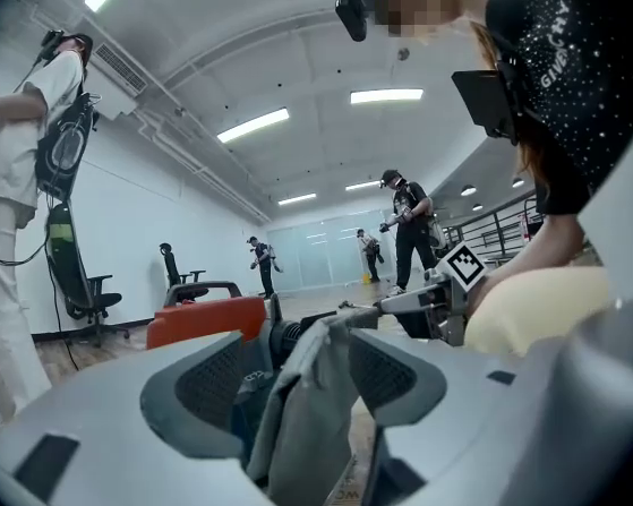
The point at x=276, y=88 lies at roughly 2.32 m from the camera.
The z-distance from the camera to the point at x=302, y=89 is 2.46 m.
Of the point at x=370, y=249 and the point at x=299, y=276, the one nearer the lens is the point at x=370, y=249.
